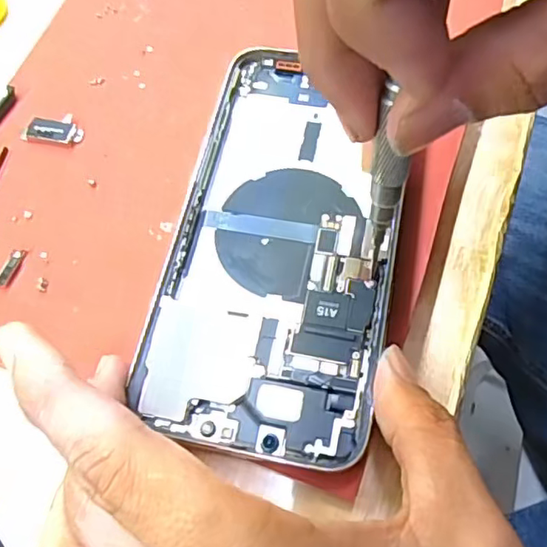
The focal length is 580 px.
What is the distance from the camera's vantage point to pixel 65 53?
0.847ft

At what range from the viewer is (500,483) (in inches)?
34.61

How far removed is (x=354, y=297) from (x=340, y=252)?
0.017m

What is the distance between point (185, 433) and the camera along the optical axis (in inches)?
7.00

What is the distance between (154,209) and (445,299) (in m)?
0.113

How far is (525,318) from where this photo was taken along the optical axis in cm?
40.5

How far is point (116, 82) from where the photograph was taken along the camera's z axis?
24.9 centimetres

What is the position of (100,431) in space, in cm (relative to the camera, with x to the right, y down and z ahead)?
(-3.7, 3.4, 12.5)

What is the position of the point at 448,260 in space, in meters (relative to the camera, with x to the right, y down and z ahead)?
(0.064, -0.005, 0.211)

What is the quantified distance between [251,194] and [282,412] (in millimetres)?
83

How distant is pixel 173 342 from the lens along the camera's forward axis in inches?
7.45

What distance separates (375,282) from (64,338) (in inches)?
4.29

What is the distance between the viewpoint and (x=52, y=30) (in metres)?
0.264

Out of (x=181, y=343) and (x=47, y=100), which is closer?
(x=181, y=343)

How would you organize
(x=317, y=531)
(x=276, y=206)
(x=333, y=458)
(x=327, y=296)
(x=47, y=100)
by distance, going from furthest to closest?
(x=47, y=100), (x=276, y=206), (x=327, y=296), (x=333, y=458), (x=317, y=531)

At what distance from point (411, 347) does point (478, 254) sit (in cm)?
4.4

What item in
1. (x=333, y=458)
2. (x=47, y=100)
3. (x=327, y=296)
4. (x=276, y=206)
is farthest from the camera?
(x=47, y=100)

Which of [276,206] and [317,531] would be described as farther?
[276,206]

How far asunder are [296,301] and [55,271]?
0.090 meters

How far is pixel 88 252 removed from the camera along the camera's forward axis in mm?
216

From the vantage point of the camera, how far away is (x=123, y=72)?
9.88 inches

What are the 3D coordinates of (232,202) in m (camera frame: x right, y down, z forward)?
(-0.015, -0.027, 0.215)

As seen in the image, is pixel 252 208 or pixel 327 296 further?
pixel 252 208
